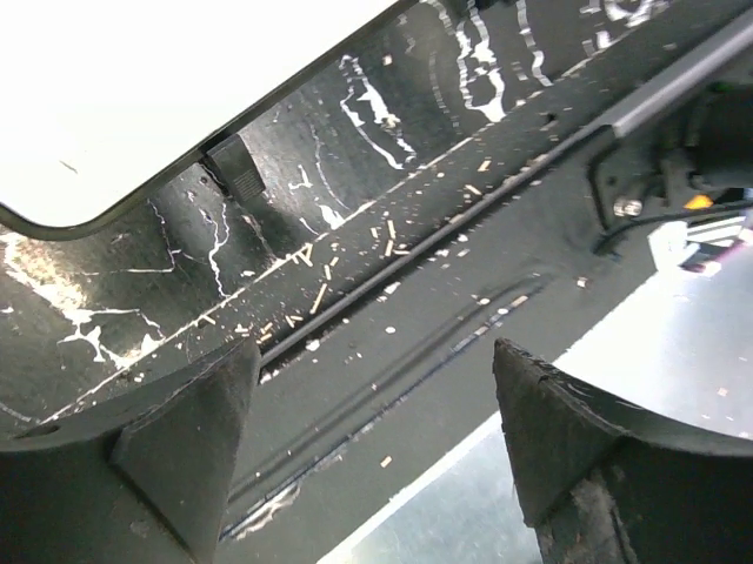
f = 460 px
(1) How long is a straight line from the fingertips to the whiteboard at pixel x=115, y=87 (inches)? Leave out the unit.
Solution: 4.4
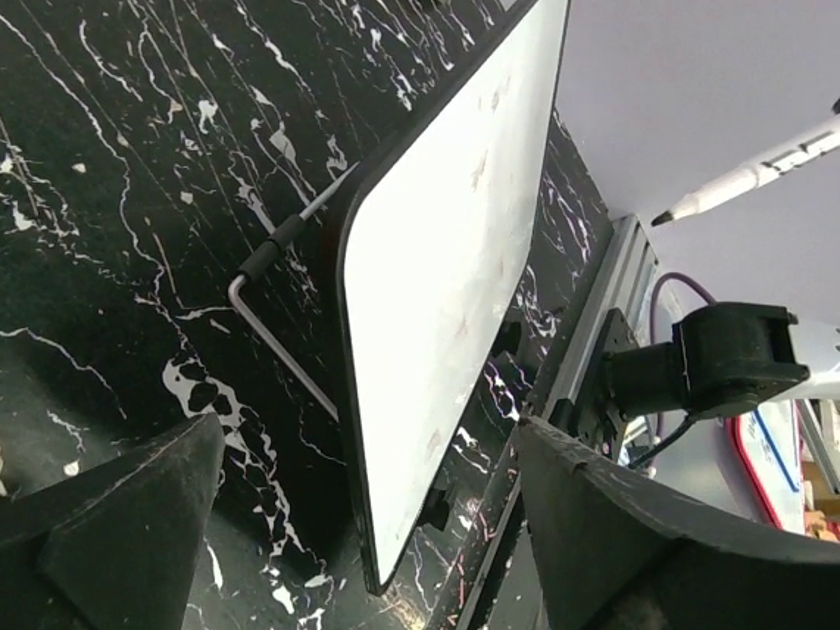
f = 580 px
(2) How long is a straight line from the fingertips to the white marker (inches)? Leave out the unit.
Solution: 6.2
